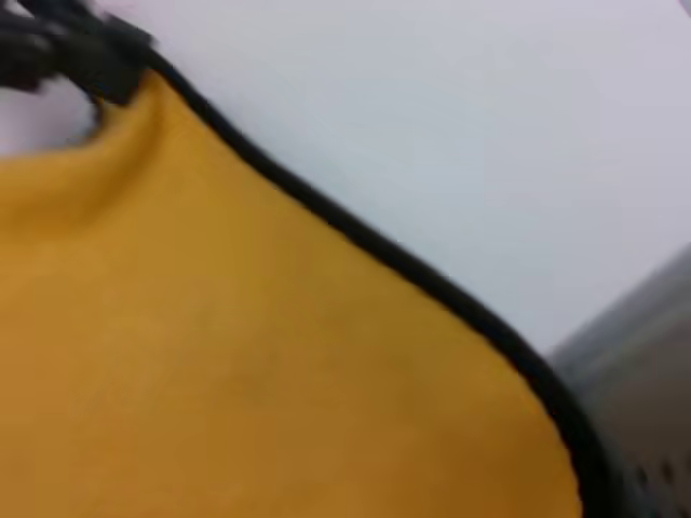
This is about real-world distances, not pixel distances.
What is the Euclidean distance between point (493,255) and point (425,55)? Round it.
8 centimetres
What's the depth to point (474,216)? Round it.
24 centimetres
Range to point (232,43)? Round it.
26 centimetres
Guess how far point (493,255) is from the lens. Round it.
24 centimetres
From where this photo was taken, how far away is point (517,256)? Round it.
24 centimetres
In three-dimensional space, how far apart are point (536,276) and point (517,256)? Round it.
1 centimetre
